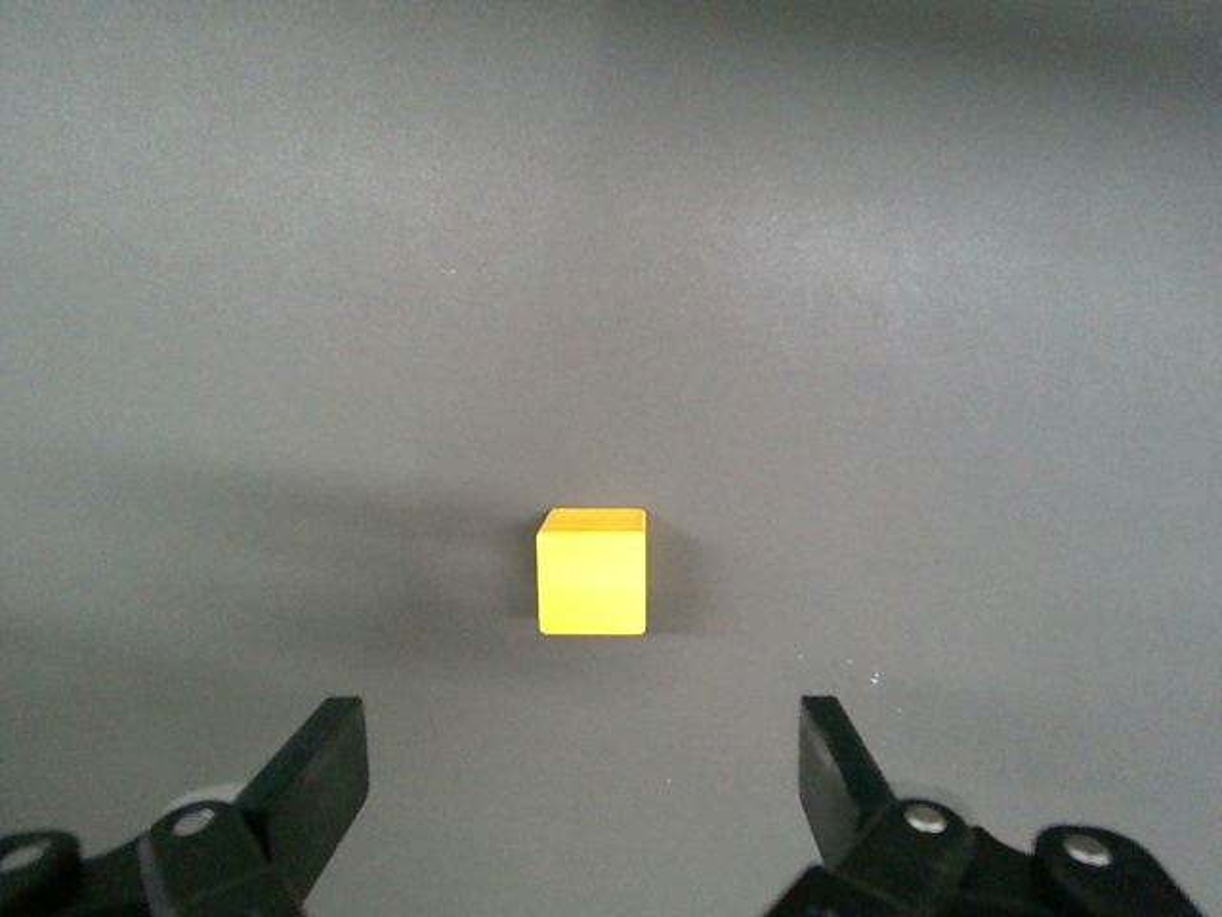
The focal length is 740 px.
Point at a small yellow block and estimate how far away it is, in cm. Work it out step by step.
Position in the image: (592, 549)
Edge pixels: (537, 572), (646, 572)
Size in the image = 646 - 537 = 109 px
Actual size ≈ 5.0 cm
Depth = focal length · actual size / size in the image = 740 · 5.0 / 109 = 33.9 cm
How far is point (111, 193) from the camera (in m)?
0.371
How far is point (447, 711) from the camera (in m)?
0.409
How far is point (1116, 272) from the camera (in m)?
0.361
